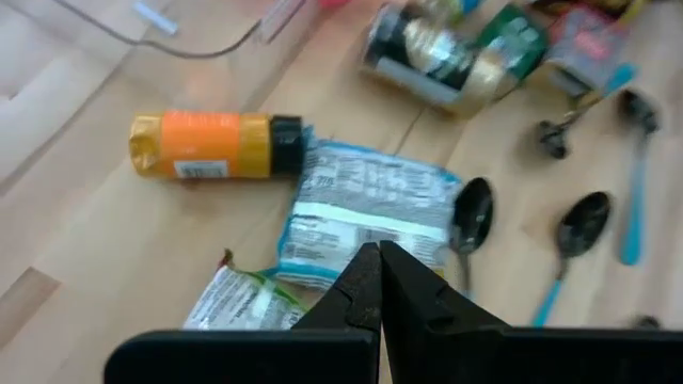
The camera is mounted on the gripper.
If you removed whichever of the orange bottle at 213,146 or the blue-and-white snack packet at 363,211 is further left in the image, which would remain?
the blue-and-white snack packet
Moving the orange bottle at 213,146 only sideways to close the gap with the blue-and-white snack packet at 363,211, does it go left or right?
right
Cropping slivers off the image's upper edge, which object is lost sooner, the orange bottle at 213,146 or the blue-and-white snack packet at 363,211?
the orange bottle
